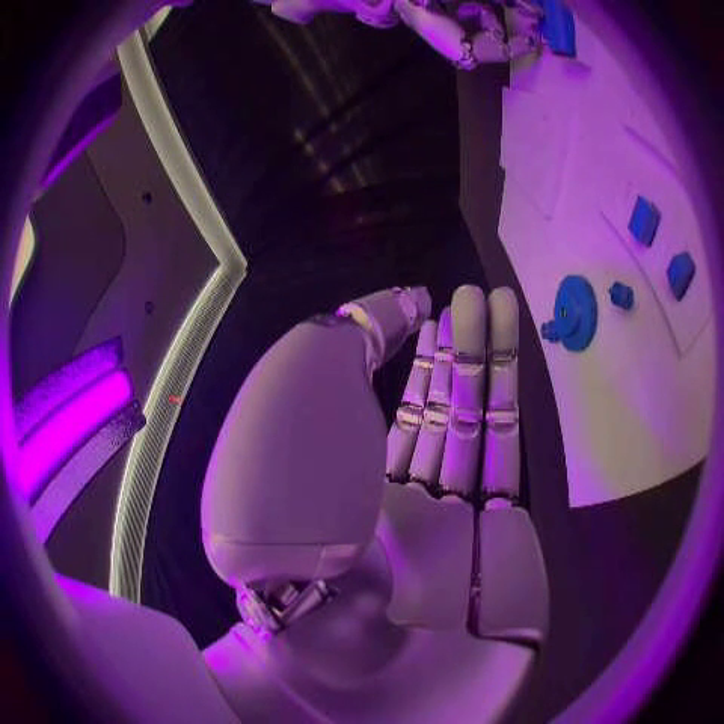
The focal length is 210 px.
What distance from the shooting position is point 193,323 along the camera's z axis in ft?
4.08
